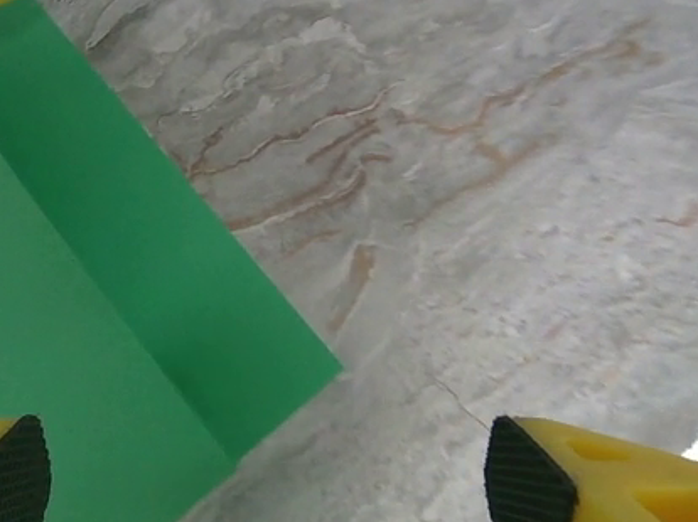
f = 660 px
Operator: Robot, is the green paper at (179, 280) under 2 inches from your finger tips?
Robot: No
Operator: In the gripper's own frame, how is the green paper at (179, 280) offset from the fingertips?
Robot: Left 0.9 inches; down 0.8 inches; forward 3.1 inches
